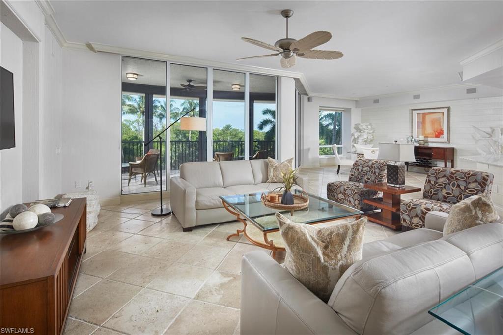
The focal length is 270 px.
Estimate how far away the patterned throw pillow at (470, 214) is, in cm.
152.2
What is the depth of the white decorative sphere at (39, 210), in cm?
202.7
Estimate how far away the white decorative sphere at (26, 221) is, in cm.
178.9
